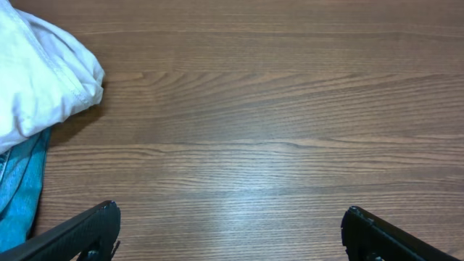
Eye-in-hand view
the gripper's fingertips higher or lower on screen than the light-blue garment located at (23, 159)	lower
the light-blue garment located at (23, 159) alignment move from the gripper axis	25.8 centimeters to the left and 8.6 centimeters down
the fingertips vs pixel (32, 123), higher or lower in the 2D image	lower
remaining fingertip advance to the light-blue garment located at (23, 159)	17.1 centimeters
